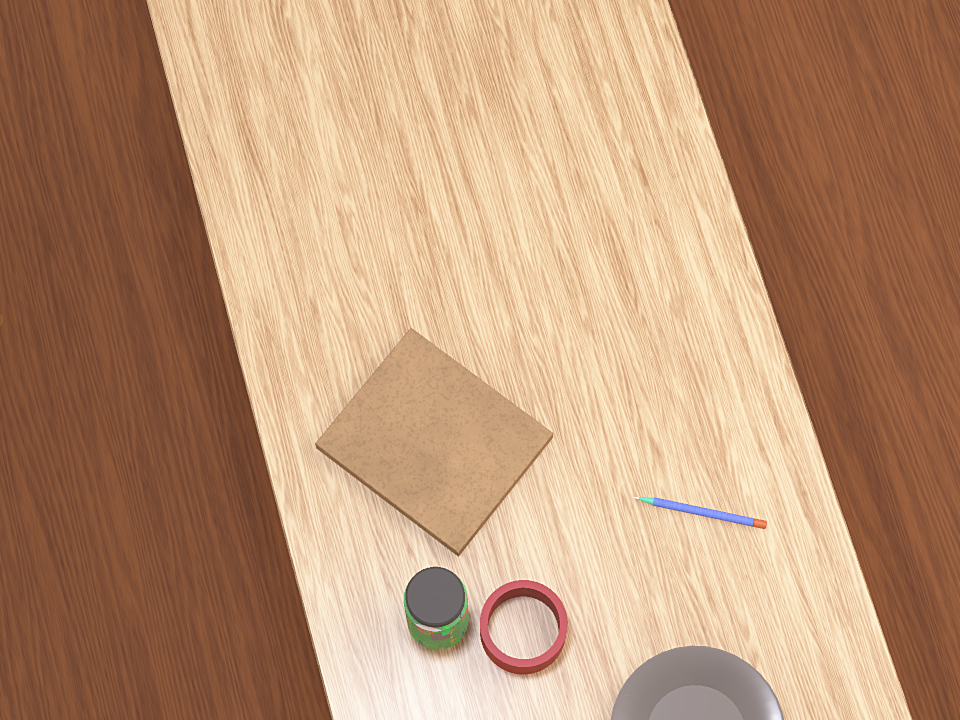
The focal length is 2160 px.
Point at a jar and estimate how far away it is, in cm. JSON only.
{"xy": [436, 608], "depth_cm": 218.6}
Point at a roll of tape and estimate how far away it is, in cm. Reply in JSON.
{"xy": [534, 593], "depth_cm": 230.0}
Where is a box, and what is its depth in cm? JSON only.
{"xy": [434, 441], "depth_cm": 235.5}
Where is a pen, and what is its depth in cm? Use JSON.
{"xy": [704, 512], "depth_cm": 234.4}
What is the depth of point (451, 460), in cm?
234.9
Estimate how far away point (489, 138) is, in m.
2.49
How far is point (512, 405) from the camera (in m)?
2.37
